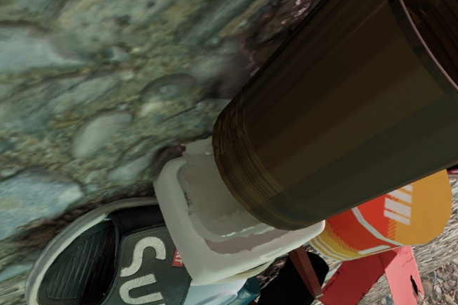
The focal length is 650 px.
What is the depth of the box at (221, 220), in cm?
47.4
